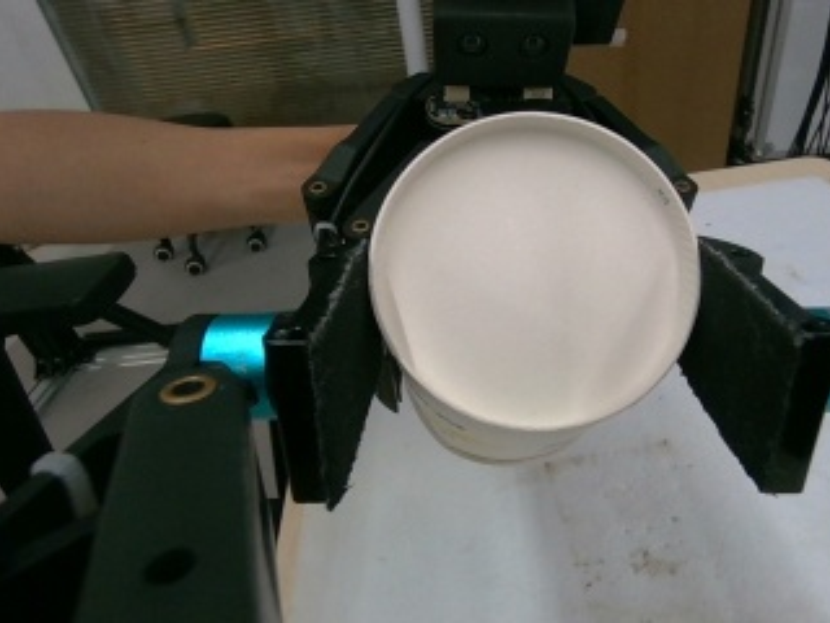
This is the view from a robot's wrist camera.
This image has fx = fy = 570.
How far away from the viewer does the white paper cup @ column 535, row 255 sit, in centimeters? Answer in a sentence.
The white paper cup @ column 535, row 255 has a depth from the camera of 9.4 centimeters.
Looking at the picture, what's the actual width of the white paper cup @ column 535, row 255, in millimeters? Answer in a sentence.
The white paper cup @ column 535, row 255 has a width of 54 millimeters.
